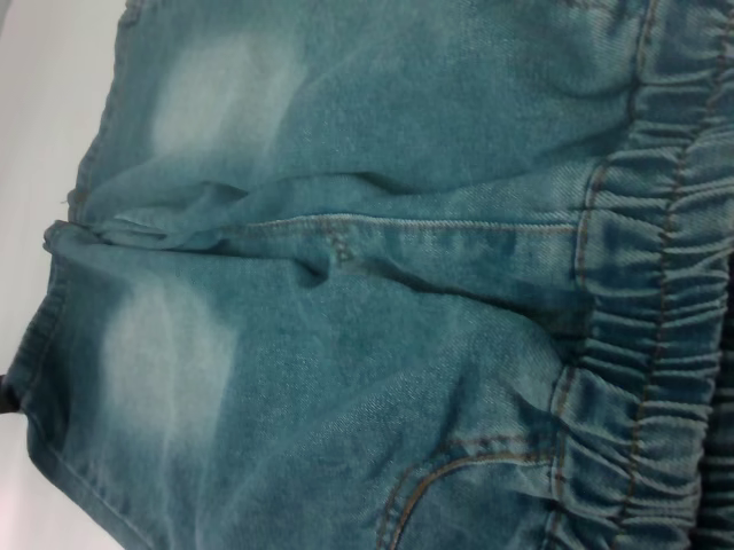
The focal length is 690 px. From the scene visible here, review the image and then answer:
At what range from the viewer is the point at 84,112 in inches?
24.11

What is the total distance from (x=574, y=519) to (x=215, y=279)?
0.245 meters

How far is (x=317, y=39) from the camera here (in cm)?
38.0

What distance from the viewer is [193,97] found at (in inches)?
18.63

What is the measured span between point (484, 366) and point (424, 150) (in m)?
0.101

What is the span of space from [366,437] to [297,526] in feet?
0.187

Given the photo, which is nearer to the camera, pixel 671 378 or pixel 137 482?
pixel 671 378

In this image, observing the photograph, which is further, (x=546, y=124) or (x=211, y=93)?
(x=211, y=93)

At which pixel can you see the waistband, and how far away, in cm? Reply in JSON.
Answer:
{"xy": [654, 298], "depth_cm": 22.5}

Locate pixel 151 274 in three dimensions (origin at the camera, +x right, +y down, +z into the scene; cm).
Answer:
(-14.5, -0.1, 45.4)

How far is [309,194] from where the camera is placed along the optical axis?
356 mm

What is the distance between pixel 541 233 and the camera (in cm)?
25.3

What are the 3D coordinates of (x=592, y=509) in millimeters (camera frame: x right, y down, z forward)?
(69, 74, 223)

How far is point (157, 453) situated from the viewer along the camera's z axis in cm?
41.6

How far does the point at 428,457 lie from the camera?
271 millimetres

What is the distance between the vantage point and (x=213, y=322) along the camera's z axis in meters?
0.395

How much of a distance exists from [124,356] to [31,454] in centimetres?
14.8

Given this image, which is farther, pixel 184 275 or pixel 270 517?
pixel 184 275
